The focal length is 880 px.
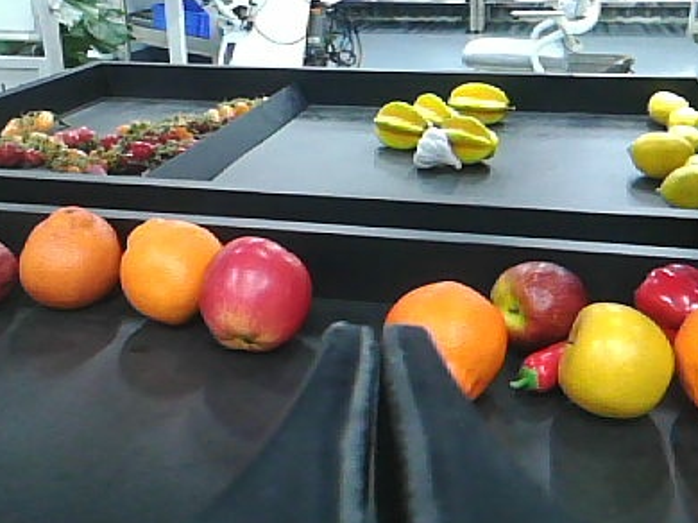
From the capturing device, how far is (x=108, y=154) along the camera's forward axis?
4.254 feet

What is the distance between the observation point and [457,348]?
2.140 ft

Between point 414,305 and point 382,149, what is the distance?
72.4cm

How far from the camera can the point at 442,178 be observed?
1.224 metres

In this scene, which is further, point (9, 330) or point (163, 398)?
point (9, 330)

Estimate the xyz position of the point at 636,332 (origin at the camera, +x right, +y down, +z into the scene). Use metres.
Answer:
(0.205, 0.050, 0.637)

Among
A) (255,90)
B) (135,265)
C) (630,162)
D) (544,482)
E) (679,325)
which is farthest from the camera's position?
(255,90)

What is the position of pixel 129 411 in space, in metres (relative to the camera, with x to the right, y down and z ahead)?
(-0.167, 0.113, 0.700)

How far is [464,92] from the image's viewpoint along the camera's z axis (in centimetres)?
147.7

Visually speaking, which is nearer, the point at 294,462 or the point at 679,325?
the point at 294,462

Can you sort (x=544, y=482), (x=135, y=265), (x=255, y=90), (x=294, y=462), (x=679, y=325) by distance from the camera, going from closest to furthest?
(x=294, y=462) → (x=544, y=482) → (x=679, y=325) → (x=135, y=265) → (x=255, y=90)

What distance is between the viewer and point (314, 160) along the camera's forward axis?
1317mm

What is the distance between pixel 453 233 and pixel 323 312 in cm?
14.5

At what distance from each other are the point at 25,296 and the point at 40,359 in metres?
0.148

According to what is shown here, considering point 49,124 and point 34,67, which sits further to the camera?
point 34,67

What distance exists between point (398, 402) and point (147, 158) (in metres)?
1.257

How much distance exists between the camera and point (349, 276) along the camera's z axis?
863 mm

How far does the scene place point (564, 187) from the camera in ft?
3.832

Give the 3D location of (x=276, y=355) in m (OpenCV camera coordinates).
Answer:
(-0.062, 0.080, 0.776)

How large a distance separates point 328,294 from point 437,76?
0.793 metres

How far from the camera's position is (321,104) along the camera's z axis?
1659 millimetres

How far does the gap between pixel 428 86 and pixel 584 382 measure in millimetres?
1020

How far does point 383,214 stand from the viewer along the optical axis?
94.3 centimetres
